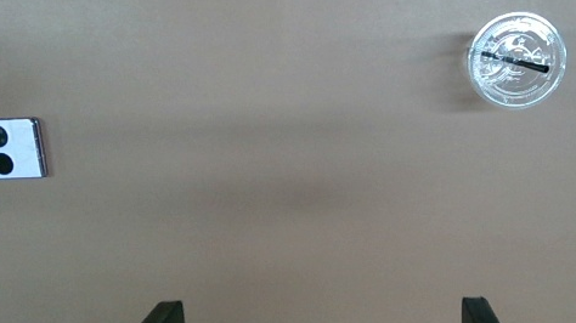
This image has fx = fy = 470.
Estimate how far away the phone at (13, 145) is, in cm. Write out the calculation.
True size: about 8.6 cm
Edge pixels: (9, 118), (18, 178)
Apparent size = sqrt((18 - 9)^2 + (178 - 118)^2) = 61 px
Depth = focal length * true size / apparent size = 470 * 8.6 / 61 = 66.3 cm
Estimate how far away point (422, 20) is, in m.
0.607
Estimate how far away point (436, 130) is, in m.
0.632
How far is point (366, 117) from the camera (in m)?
0.635
